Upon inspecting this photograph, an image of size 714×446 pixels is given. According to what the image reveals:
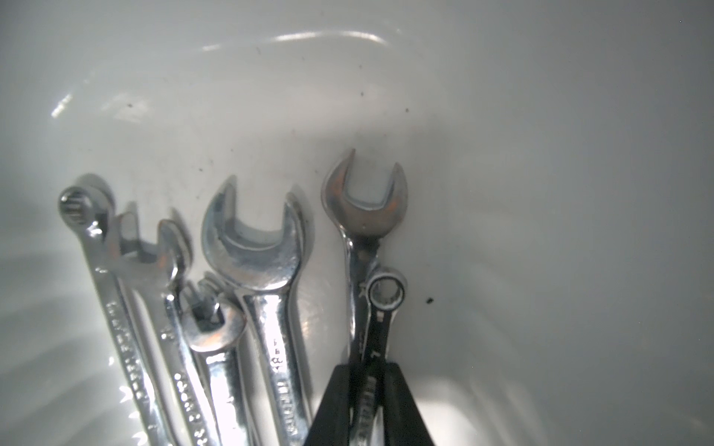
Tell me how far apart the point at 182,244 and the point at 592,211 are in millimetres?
138

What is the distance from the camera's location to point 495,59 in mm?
74

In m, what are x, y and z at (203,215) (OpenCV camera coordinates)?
(-0.054, -0.005, 0.086)

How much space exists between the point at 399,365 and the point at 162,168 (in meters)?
0.107

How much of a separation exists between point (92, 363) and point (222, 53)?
119 mm

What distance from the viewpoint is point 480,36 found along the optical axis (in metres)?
0.073

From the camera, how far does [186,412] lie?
0.101m

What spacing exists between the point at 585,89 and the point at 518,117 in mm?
20

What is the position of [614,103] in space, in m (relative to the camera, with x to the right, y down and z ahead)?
(0.077, -0.035, 0.075)

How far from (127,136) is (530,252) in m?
0.140

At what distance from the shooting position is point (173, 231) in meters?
0.086

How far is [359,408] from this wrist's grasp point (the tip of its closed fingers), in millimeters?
12

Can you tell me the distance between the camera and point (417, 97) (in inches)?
3.03

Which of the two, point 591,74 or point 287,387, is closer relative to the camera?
point 591,74

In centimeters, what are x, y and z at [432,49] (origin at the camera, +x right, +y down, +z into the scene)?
(2.2, -5.0, 7.4)

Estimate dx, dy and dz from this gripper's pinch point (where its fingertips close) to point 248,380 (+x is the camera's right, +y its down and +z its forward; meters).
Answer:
(-0.045, 0.006, 0.005)

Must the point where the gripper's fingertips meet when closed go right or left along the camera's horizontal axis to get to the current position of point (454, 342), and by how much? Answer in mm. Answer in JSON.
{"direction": "right", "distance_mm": 35}

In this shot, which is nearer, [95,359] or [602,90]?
[602,90]

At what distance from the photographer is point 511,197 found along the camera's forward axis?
82 millimetres

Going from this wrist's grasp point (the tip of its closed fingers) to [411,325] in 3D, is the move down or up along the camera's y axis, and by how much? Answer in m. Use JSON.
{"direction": "up", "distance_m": 0.017}

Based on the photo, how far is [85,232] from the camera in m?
0.087

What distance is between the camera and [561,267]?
8.6cm

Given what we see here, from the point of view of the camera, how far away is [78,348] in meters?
0.095

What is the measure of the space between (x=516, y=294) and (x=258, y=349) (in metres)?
0.096
